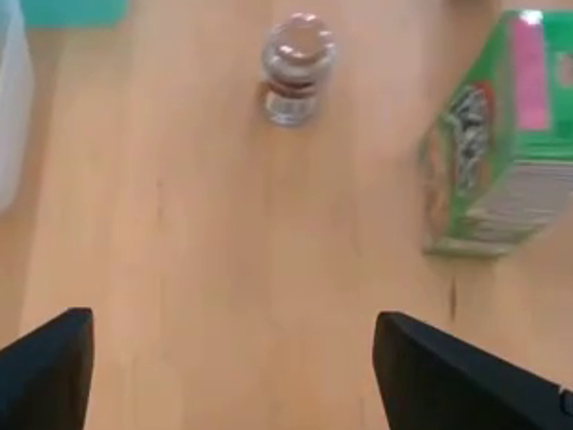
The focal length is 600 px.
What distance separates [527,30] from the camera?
0.27 meters

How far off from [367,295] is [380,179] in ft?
0.23

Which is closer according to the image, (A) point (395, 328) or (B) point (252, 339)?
(A) point (395, 328)

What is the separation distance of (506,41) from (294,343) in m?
0.17

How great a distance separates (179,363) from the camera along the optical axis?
31.6 cm

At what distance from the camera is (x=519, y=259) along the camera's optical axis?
14.26 inches

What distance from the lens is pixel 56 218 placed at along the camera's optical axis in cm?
33.9

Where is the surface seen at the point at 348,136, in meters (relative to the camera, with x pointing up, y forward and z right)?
(0.047, 0.381, 0.036)

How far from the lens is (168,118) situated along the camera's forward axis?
14.68 inches

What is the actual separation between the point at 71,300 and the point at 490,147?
22.3cm

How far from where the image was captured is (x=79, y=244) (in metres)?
0.33

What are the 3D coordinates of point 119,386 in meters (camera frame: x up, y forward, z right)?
(-0.091, 0.308, -0.088)

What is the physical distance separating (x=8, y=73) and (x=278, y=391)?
0.22 metres

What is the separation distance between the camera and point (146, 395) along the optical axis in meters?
0.31

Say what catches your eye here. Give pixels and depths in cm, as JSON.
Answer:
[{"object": "small jar", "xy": [296, 67], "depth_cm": 33.4}]

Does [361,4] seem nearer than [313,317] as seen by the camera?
No

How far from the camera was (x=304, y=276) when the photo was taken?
344 mm

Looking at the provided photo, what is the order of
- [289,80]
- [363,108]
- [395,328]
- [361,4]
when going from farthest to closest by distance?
[361,4] → [363,108] → [289,80] → [395,328]
